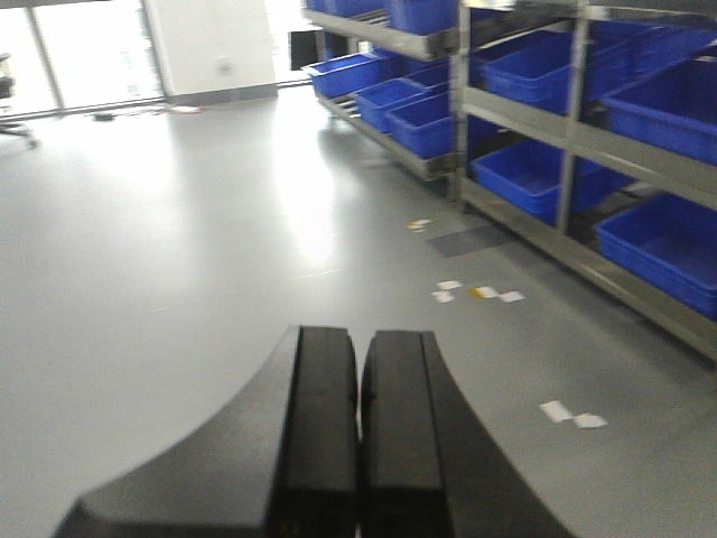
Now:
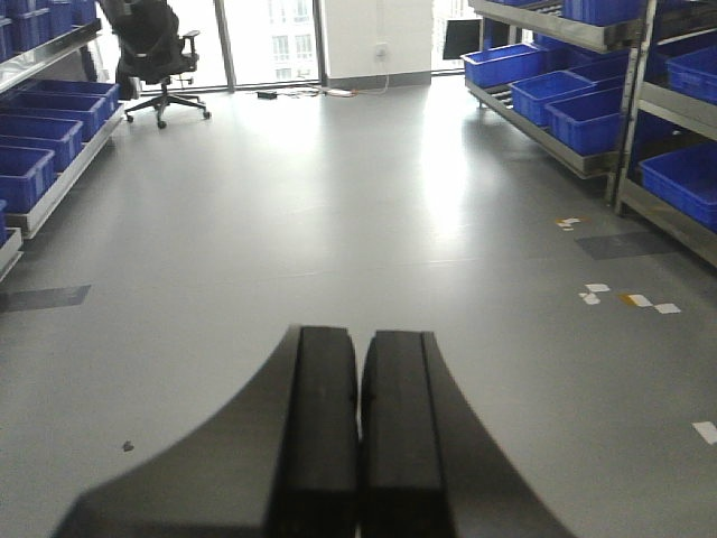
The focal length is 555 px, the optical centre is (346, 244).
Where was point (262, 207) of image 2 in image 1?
[109, 244]
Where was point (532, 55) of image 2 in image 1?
[372, 64]
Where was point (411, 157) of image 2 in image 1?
[270, 173]
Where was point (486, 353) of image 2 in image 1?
hidden
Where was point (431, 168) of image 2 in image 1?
[291, 183]
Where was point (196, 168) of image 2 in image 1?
[25, 206]
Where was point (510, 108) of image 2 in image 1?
[357, 116]
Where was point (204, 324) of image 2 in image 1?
[48, 393]
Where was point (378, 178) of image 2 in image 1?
[237, 199]
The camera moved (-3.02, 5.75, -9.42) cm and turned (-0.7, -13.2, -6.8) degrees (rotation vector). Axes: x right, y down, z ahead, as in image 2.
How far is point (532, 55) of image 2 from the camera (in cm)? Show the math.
Same point in image 1: (372, 64)
Lens distortion: small
Without the rotation = (372, 64) rotated by (0.7, 13.2, 6.8) degrees = (527, 61)
Parallax in y = 61 - 55 = 6 px, too small to triangulate
Estimated depth ~ 358.9 cm
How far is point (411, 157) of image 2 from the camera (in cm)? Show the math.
Same point in image 1: (270, 173)
Lens distortion: small
Without the rotation = (270, 173) rotated by (0.7, 13.2, 6.8) degrees = (408, 165)
Parallax in y = 165 - 157 = 8 px, too small to triangulate
Estimated depth ~ 313.3 cm
